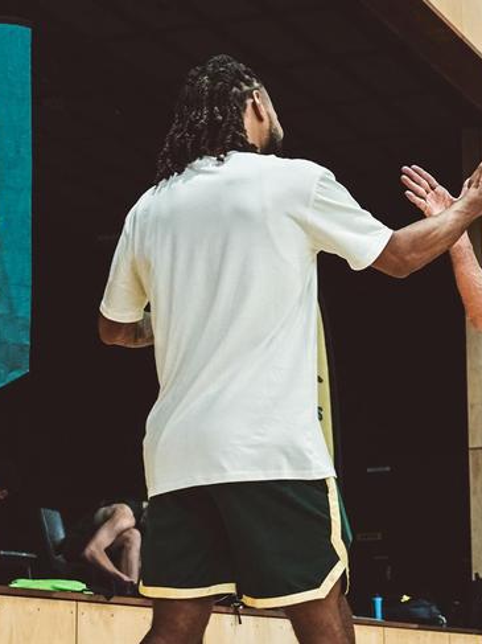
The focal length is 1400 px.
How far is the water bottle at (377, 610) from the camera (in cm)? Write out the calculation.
Endpoints: (377, 595), (378, 621)
Physical size ≈ 18.3 cm
Size in the image = √((378 - 377)² + (621 - 595)²) = 26 px
Depth = focal length × physical size / size in the image = 1400 × 18.3 / 26 = 985.4 cm
